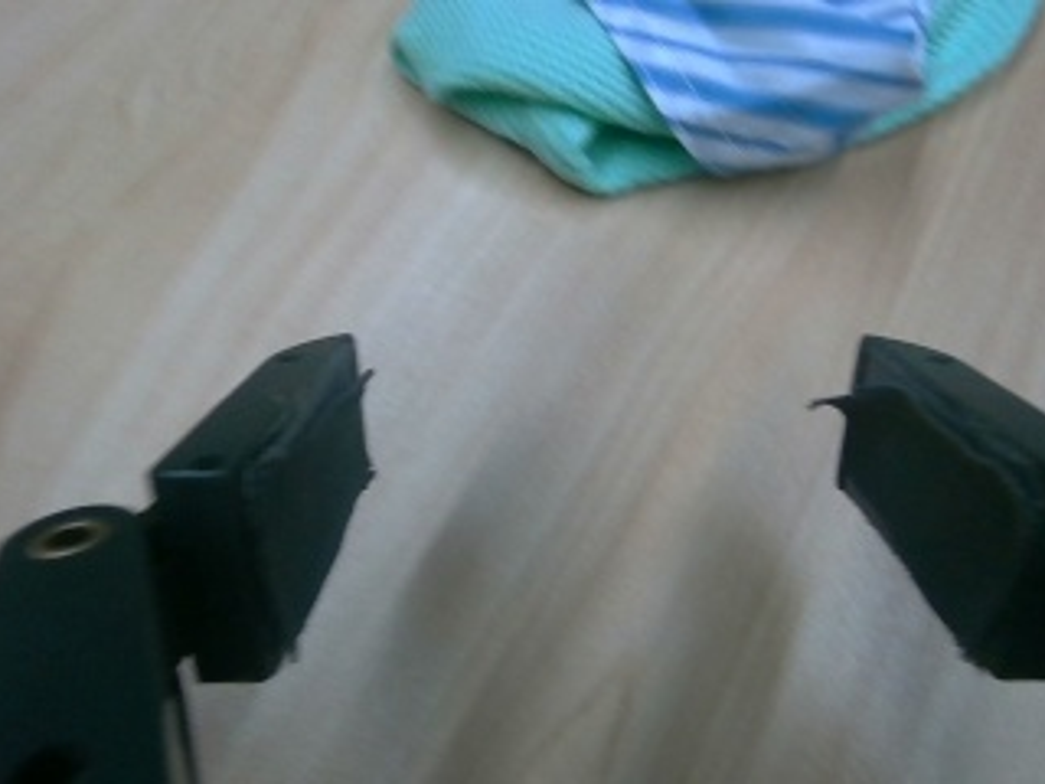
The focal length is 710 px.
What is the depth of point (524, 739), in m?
0.11
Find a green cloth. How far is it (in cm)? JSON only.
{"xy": [514, 60], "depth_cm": 14.2}
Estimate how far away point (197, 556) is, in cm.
6.7
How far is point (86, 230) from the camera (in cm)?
14.9
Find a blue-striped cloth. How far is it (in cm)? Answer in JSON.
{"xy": [772, 73], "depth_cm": 13.8}
